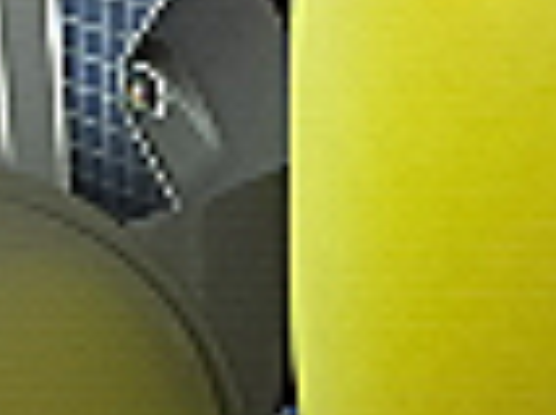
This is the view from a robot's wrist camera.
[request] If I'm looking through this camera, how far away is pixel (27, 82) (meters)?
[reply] 1.21 meters
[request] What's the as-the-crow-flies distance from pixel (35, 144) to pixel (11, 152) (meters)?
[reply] 0.05 meters
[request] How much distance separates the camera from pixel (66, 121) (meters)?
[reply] 1.26 meters
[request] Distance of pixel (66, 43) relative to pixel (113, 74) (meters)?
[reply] 0.11 meters
